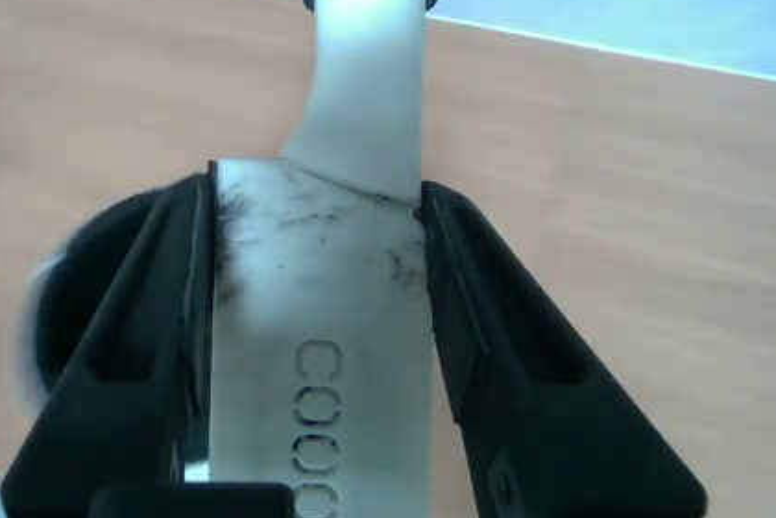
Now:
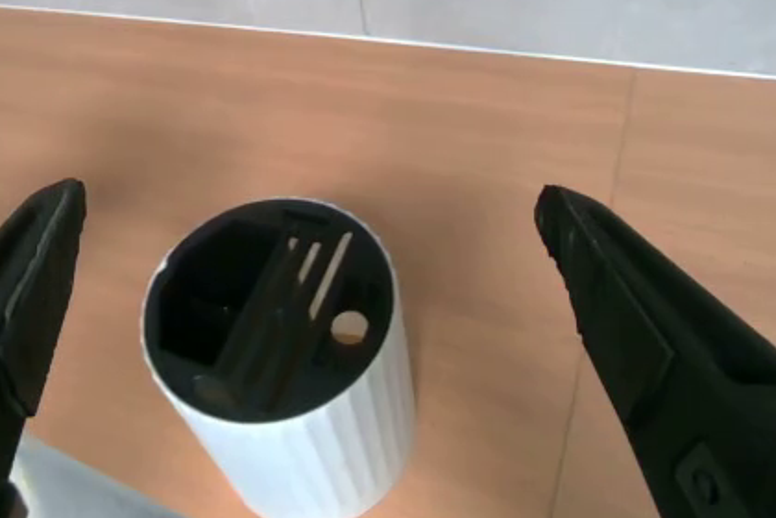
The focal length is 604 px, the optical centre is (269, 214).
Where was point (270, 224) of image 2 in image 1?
hidden
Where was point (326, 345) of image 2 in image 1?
hidden
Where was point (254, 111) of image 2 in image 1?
[177, 67]
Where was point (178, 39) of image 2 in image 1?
out of view
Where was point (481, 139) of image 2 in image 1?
[422, 115]
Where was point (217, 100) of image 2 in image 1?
[135, 51]
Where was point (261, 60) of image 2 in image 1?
[188, 8]
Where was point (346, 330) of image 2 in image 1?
hidden
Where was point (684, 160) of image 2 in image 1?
[625, 150]
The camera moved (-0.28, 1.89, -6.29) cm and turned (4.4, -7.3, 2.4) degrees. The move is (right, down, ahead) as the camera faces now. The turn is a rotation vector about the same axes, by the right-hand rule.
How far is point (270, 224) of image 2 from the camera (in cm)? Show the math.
In image 1: hidden, so can't triangulate
Estimated depth ~ 37.5 cm
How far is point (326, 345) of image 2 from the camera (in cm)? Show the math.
In image 1: hidden, so can't triangulate
Estimated depth ~ 31.9 cm
